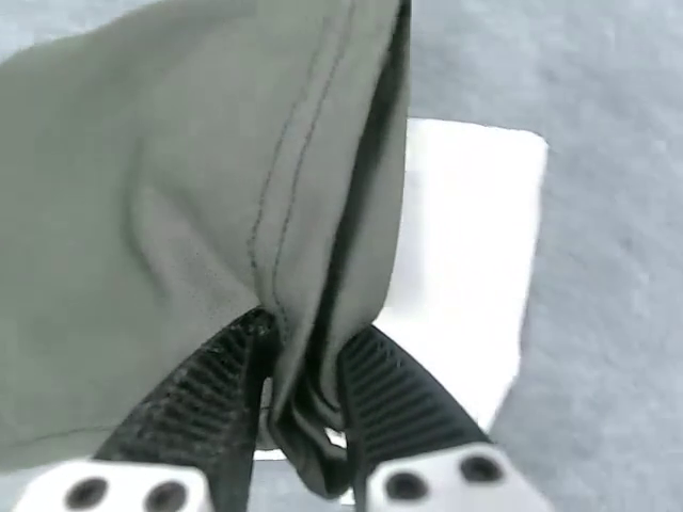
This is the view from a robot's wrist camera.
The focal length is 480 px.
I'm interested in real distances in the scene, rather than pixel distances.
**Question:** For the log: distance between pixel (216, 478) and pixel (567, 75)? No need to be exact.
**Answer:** Roughly 0.25 m.

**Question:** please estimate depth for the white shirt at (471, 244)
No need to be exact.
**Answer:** I'd estimate 0.19 m.

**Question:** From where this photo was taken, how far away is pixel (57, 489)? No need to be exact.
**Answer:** The camera is 0.07 m from pixel (57, 489).

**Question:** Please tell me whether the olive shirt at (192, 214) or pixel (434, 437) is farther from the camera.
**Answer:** The olive shirt at (192, 214), by depth.

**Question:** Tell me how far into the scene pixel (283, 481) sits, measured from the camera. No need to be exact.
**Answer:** Roughly 0.23 m from the viewpoint.

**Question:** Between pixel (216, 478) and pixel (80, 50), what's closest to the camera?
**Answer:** It's pixel (216, 478).

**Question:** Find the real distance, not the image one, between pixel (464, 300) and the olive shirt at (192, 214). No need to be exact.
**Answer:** Estimated: 0.11 m.

